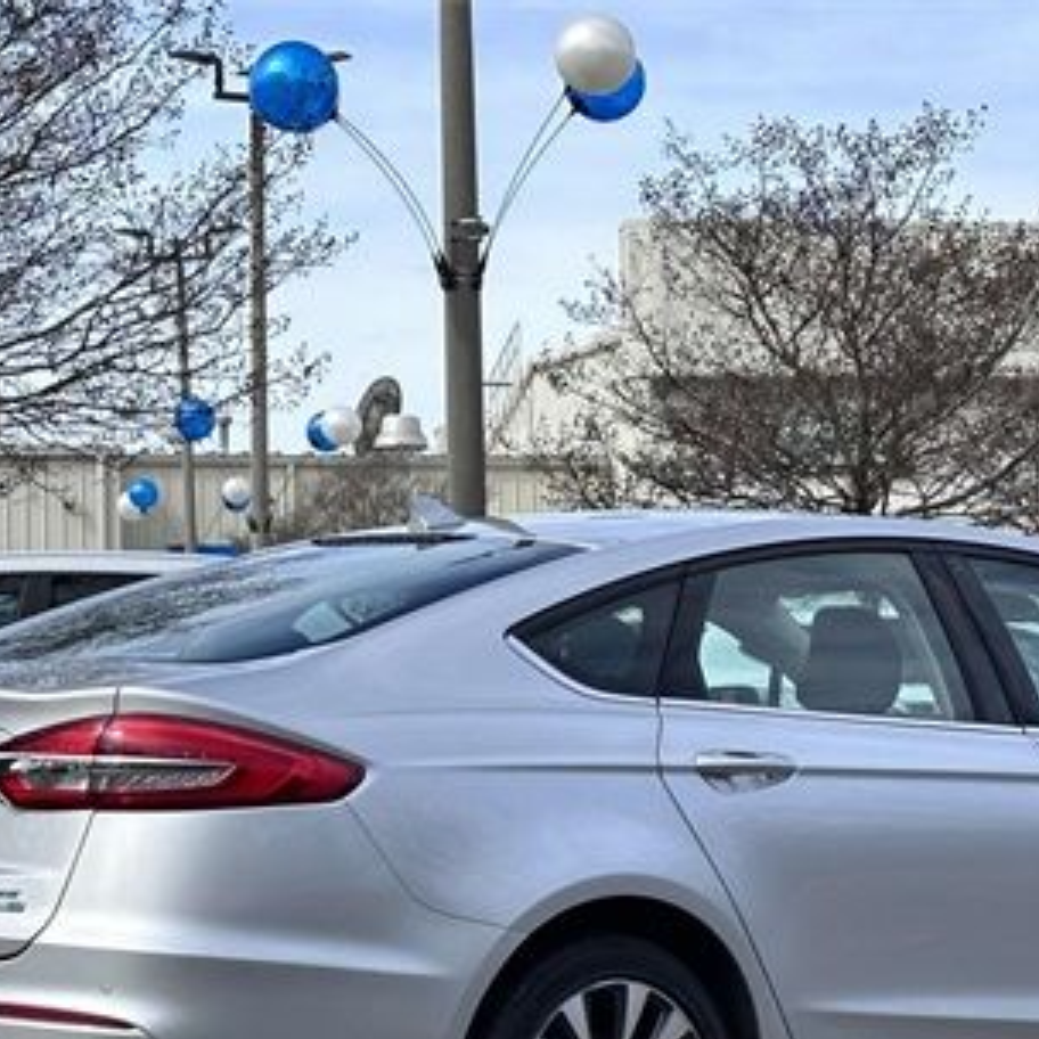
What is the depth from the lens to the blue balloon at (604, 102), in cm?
1466.4
